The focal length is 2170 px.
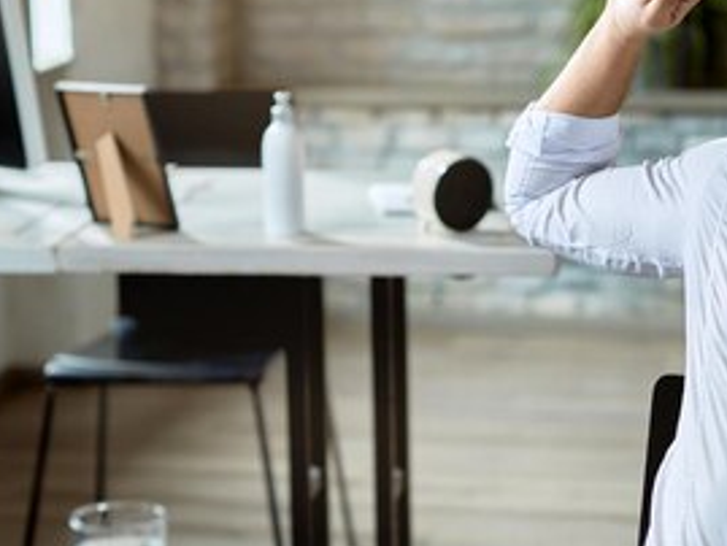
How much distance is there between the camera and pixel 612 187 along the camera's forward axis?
2346 mm

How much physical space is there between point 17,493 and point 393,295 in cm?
148

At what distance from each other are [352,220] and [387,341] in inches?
7.9

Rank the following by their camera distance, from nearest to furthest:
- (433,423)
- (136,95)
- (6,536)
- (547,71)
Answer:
(136,95) < (6,536) < (433,423) < (547,71)

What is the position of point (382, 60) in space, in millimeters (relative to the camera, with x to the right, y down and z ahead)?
(54, -608, 6212)

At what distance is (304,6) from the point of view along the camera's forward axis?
6231 mm

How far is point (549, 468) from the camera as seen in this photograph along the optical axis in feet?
15.6

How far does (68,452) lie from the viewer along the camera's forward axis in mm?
4913

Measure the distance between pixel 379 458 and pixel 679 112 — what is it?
8.48 ft

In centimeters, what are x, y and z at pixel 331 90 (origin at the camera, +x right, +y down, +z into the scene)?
(-9, -51, 608)

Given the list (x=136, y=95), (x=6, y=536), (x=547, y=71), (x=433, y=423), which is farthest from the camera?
(x=547, y=71)

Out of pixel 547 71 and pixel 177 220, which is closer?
pixel 177 220

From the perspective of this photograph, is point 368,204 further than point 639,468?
No

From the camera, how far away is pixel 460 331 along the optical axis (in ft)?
19.9

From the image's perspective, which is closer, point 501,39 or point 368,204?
point 368,204

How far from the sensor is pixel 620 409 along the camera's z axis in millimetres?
5225

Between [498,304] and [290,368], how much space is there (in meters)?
2.78

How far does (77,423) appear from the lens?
17.0 feet

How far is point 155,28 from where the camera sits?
6039mm

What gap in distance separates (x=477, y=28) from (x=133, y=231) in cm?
301

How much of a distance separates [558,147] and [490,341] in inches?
140

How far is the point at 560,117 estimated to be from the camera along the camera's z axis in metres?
2.36

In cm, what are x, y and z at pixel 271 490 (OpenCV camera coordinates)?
(-16, 39, 391)
